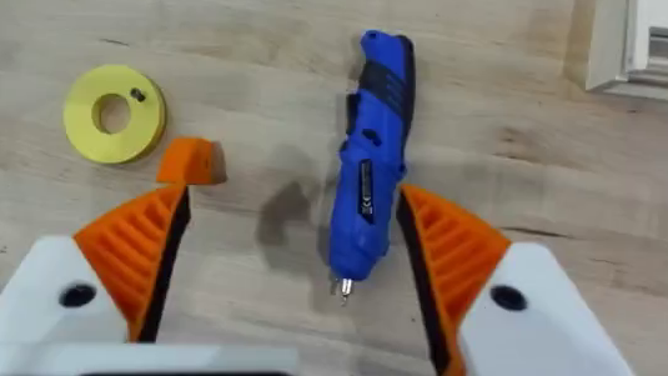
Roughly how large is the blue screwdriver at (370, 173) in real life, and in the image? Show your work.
Physical size ~ 19.8 cm
Endpoints: (358, 280), (388, 35)
Apparent size = sqrt((388 - 358)**2 + (280 - 35)**2) = 247 px
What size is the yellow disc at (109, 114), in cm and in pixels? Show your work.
Physical size ~ 9.3 cm
Endpoints: (64, 114), (165, 114)
Apparent size = 165 - 64 = 101 px
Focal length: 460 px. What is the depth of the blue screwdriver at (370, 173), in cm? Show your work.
Depth = focal length * physical size / apparent size = 460 * 19.8 / 247 = 36.9 cm
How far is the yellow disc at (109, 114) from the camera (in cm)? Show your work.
Depth = focal length * physical size / apparent size = 460 * 9.3 / 101 = 42.4 cm
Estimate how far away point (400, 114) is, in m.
0.365
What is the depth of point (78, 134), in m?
0.410
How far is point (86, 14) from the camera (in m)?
0.433
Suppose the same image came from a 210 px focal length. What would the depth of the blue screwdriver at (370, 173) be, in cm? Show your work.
Depth = focal length * physical size / apparent size = 210 * 19.8 / 247 = 16.8 cm
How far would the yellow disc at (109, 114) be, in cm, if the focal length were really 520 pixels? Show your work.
Depth = focal length * physical size / apparent size = 520 * 9.3 / 101 = 47.9 cm
